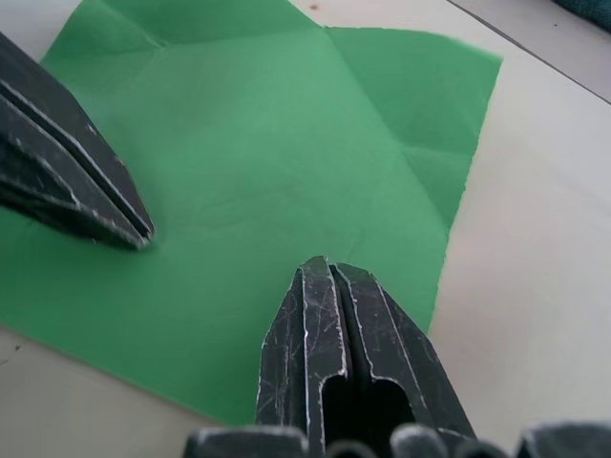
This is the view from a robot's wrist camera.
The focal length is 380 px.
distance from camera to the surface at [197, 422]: 9.0 cm
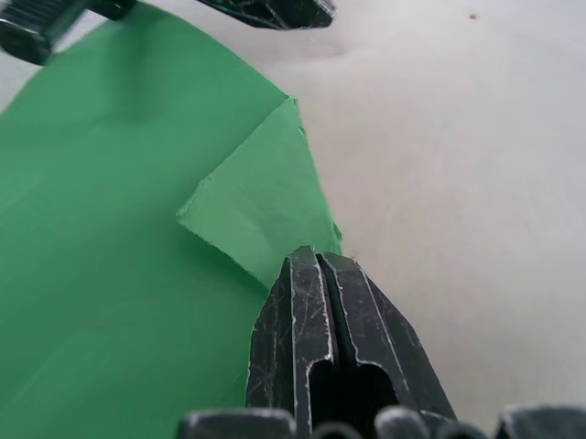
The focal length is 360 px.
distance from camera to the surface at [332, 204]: 12.3 cm
